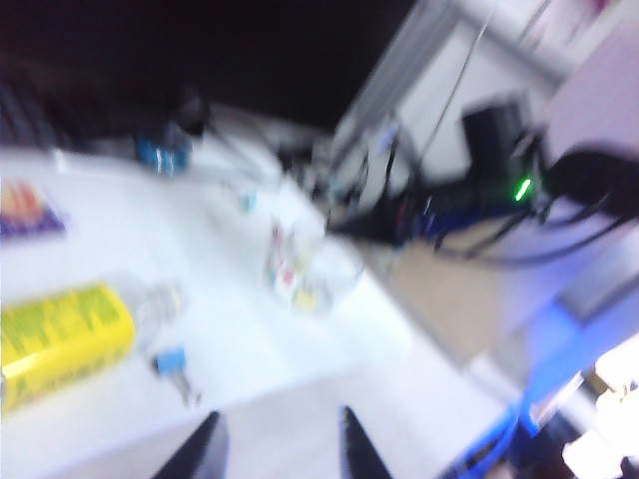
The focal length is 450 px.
What's the camera depth reading for pixel (431, 350), in millimeters? Just the number.
Answer: 720
Okay, pixel (437, 46) versus pixel (142, 49): which one's closer to the camera?
Answer: pixel (142, 49)
Say the depth of pixel (444, 361). I need it in millimeters. Just the number.
Answer: 718
Estimate the camera's range to pixel (563, 354). I need it in millimeters. Just the number.
Answer: 743
how far apart pixel (305, 234) and pixel (142, 49)
I need it in millimeters. Just the number.
Answer: 305
Does the gap between the lens and pixel (305, 234) exceed 420 millimeters? True or false?
Answer: true
Roughly how far is pixel (563, 354) from pixel (437, 46) in the actual scene, in millimeters? Just the number.
Answer: 591
